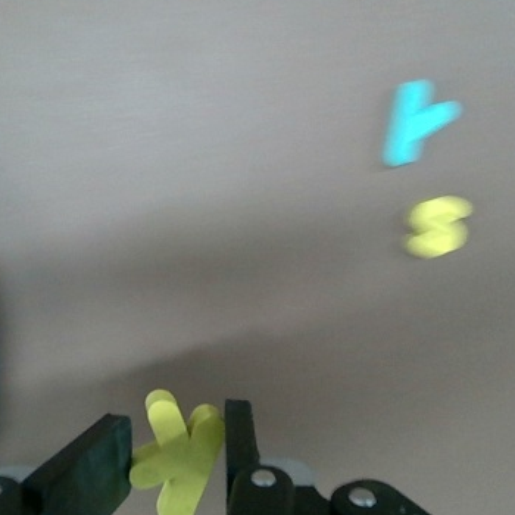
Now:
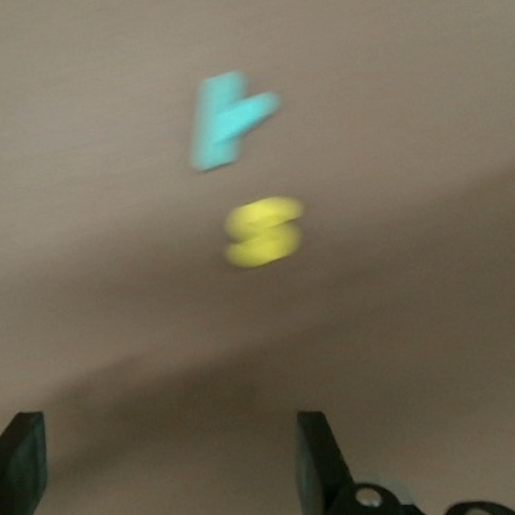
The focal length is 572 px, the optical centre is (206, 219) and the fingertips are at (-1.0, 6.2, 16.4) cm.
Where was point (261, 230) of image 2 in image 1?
[436, 225]
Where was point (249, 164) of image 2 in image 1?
[431, 164]
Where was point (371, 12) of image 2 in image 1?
out of view
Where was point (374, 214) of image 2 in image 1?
out of view
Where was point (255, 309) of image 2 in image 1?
[423, 296]
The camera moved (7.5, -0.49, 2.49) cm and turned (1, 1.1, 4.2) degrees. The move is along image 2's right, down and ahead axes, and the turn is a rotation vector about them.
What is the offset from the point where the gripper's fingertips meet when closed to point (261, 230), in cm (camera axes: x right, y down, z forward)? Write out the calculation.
Same point in image 1: (436, 225)
Lens distortion: small
Corrected for the turn = (436, 225) rotated by (-1, -1.1, -4.2) degrees = (424, 219)
Shift in x = 424 − 261 = 163 px
Pixels from centre = 424 − 206 = 218 px
Depth = (focal length × move right − pixels from centre × move ahead) / shift = (572 × 7.5 − 218 × 2.49) / 163 = (4290 − 542.82) / 163 = 3747.18 / 163 = 23.0 cm
Right of the camera = (x − centre x) × depth / focal length = (261 − 206) × 23.0 / 572 = 2.2 cm
Down from the camera = (y − centre y) × depth / focal length = (230 − 219) × 23.0 / 572 = 0.4 cm
Offset = (right, down, depth) − fingertips = (2.2, 0.4, 23.0) − (-1.0, 6.2, 16.4) = (3.2, -5.8, 6.6) cm
Would closing now pinch that exact spot? no
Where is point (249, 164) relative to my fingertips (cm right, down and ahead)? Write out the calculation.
Same point in image 1: (431, 164)
Lens distortion: small
Corrected for the turn = (431, 164) rotated by (-1, -1.1, -4.2) degrees = (414, 159)
Shift in x = 414 − 249 = 165 px
Pixels from centre = 414 − 206 = 208 px
Depth = (focal length × move right − pixels from centre × move ahead) / shift = (572 × 7.5 − 208 × 2.49) / 165 = (4290 − 517.92) / 165 = 3772.08 / 165 = 22.9 cm
Right of the camera = (x − centre x) × depth / focal length = (249 − 206) × 22.9 / 572 = 1.7 cm
Down from the camera = (y − centre y) × depth / focal length = (164 − 219) × 22.9 / 572 = -2.2 cm
Offset = (right, down, depth) − fingertips = (1.7, -2.2, 22.9) − (-1.0, 6.2, 16.4) = (2.7, -8.4, 6.5) cm
Would closing now pinch that exact spot? no
